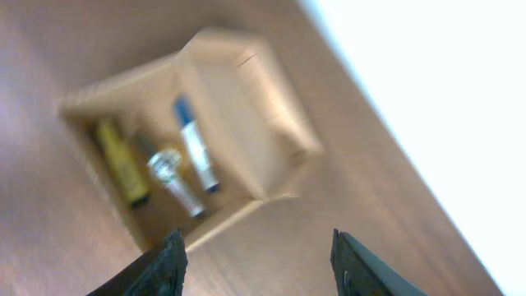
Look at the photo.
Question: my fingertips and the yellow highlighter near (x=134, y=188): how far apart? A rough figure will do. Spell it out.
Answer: Two hundred eighty-nine millimetres

